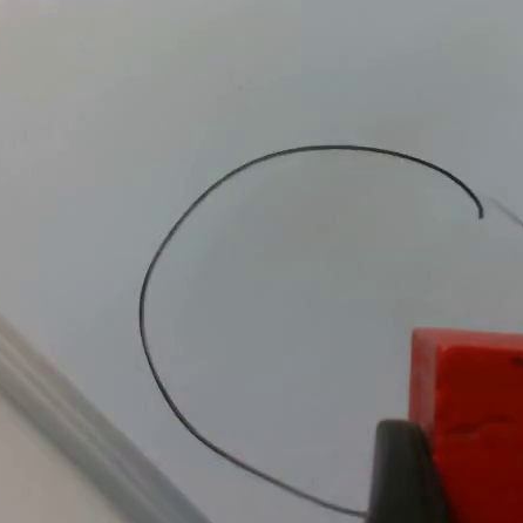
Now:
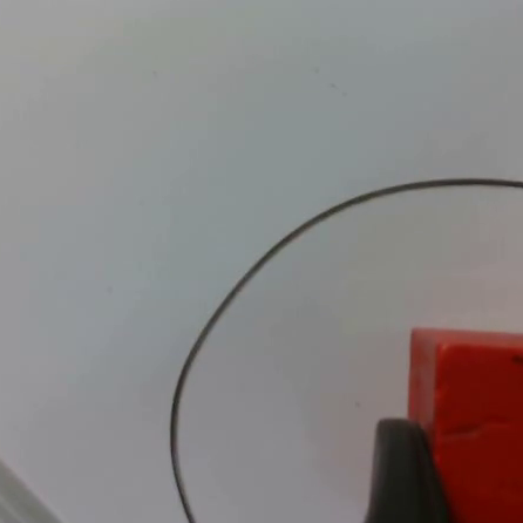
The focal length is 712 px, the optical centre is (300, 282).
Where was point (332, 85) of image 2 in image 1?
[243, 108]
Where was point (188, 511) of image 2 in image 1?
[155, 373]
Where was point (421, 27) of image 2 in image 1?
[296, 74]
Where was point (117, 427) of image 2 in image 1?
[111, 322]
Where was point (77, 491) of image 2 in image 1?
[86, 363]
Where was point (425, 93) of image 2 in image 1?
[299, 113]
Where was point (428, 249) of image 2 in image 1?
[302, 207]
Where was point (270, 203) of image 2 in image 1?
[205, 181]
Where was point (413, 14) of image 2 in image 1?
[291, 66]
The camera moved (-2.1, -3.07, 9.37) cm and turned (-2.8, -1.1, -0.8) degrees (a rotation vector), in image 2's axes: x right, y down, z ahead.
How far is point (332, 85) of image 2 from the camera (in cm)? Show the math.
Same point in image 1: (243, 108)
Lens distortion: small
Corrected for the turn = (243, 108) rotated by (2.8, 1.1, 0.8) degrees = (259, 70)
Shift in x = 259 - 332 = -73 px
Pixels from centre = 259 - 300 = -41 px
Depth = (focal length * move right - pixels from centre * move ahead) / shift = (712 * (-2.1) - (-41) * 9.37) / (-73) = (-1495.2 - (-384.17)) / (-73) = -1111.03 / (-73) = 15.2 cm
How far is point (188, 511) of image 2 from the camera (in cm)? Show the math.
Same point in image 1: (155, 373)
Lens distortion: small
Corrected for the turn = (155, 373) rotated by (2.8, 1.1, 0.8) degrees = (169, 336)
Shift in y = 336 - 511 = -175 px
Pixels from centre = 336 - 282 = 54 px
Depth = (focal length * move down - pixels from centre * move ahead) / shift = (712 * (-3.07) - 54 * 9.37) / (-175) = (-2185.84 - 505.98) / (-175) = -2691.82 / (-175) = 15.4 cm
